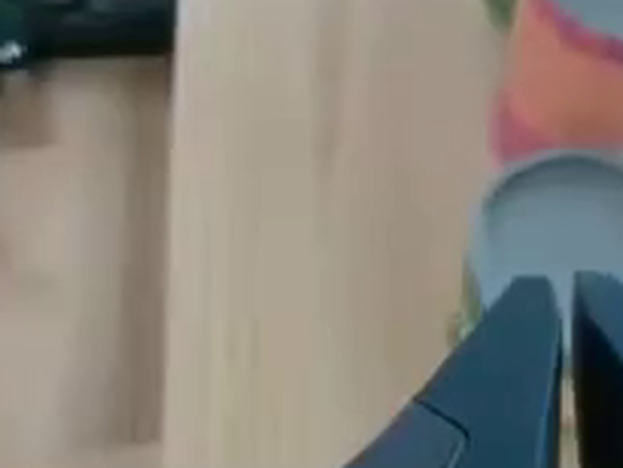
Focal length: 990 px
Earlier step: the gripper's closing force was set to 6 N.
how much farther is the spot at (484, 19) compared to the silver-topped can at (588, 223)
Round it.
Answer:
0.11m.
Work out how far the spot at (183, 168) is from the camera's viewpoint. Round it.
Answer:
0.33m.
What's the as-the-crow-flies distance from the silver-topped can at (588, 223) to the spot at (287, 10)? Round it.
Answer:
0.16m.
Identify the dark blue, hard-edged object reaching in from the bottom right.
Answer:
It is part of the robot's gripper.
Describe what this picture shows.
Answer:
A blurry close view of a pale wooden surface with a dark blue gripper at the lower right, near a round grey-topped object and an orange-red one.
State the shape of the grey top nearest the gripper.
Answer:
Round
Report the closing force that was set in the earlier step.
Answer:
6 N
